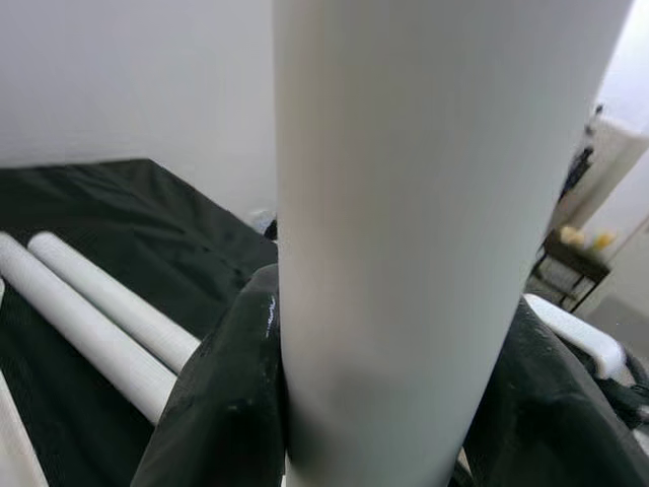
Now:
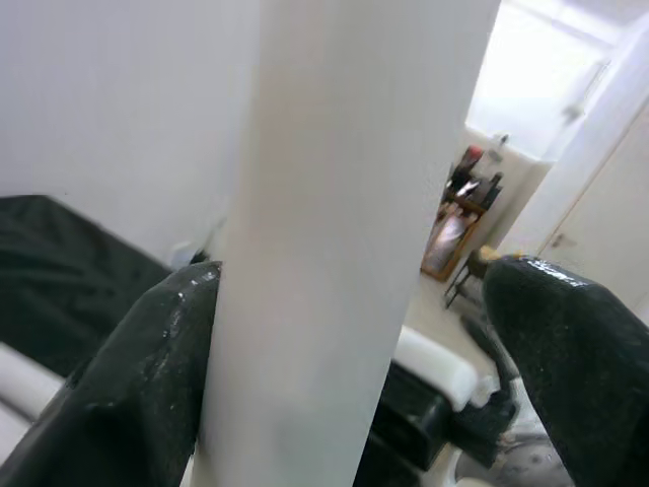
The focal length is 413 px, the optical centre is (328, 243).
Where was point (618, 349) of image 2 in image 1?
on the gripper
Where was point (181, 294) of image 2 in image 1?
on the gripper
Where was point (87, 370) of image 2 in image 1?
on the gripper
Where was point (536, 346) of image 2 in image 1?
on the gripper
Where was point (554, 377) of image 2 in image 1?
on the gripper
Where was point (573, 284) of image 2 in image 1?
on the gripper
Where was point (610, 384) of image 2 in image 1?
on the gripper
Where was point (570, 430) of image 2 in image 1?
on the gripper
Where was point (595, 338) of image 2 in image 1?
on the gripper
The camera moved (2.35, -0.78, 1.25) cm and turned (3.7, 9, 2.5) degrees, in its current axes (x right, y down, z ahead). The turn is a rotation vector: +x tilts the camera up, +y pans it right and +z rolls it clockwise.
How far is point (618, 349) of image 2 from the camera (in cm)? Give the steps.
Same point in image 1: it moves with the camera, so can't triangulate
Estimated depth ≈ 6.2 cm
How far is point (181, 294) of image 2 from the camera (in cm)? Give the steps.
Same point in image 1: it moves with the camera, so can't triangulate
Estimated depth ≈ 7.1 cm
